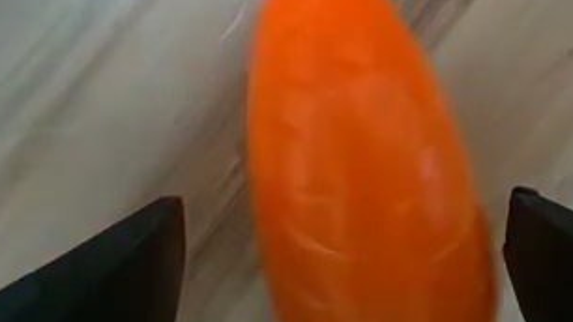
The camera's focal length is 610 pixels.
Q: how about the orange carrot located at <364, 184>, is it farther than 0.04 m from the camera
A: yes
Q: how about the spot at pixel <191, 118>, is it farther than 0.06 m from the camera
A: yes
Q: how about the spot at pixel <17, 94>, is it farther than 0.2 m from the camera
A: no
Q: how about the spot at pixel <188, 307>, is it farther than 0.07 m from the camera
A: yes
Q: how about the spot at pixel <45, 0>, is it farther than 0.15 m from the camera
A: no
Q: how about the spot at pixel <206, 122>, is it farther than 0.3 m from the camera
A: no
